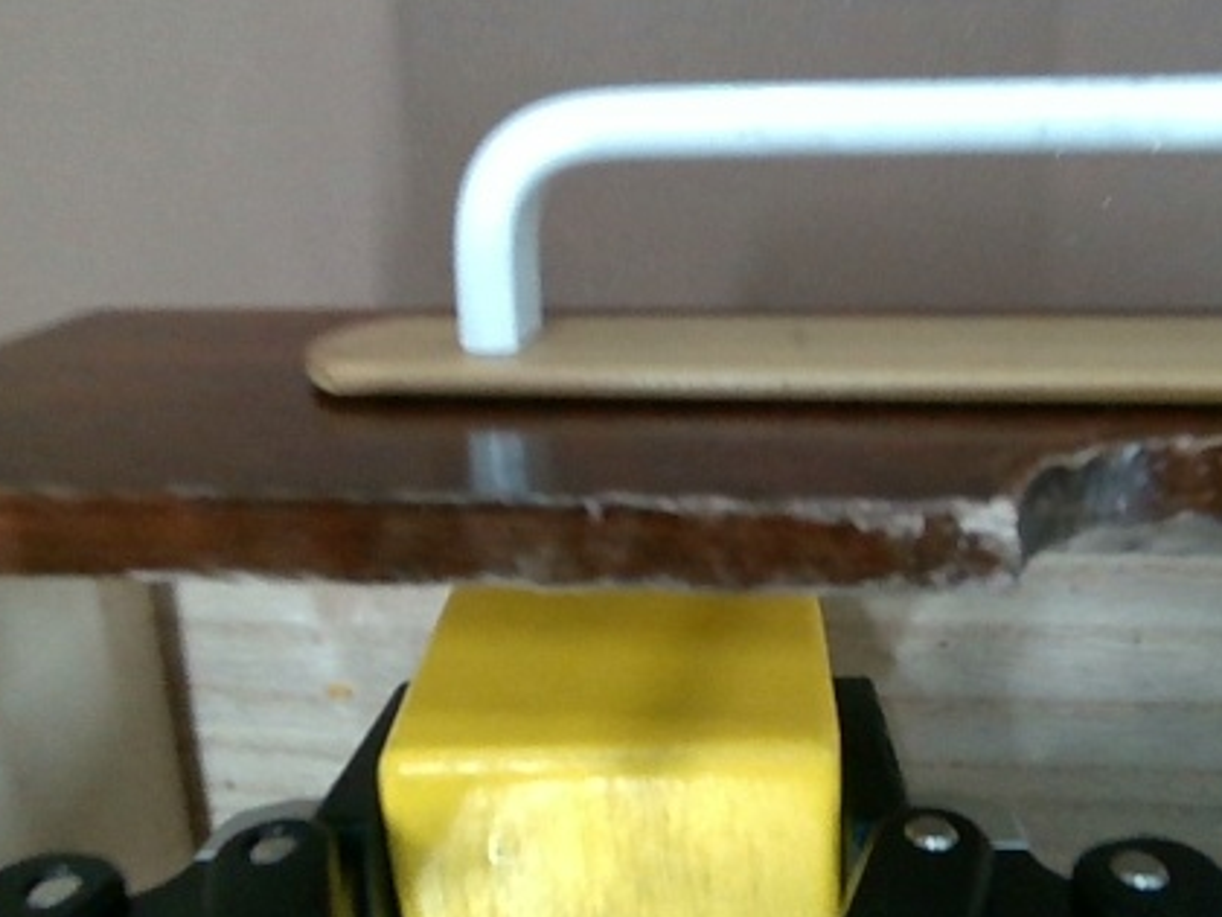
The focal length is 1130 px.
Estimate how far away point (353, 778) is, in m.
0.130
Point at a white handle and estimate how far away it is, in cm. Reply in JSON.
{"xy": [557, 135], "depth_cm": 12.6}
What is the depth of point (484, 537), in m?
0.101
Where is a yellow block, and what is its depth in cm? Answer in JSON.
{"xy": [606, 775], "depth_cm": 12.1}
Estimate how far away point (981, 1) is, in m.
0.260
